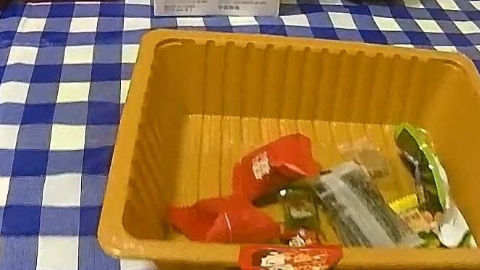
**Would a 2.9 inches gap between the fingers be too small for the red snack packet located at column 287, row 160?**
no

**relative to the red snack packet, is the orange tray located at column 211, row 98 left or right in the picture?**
left

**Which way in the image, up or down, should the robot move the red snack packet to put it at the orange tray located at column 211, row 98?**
up

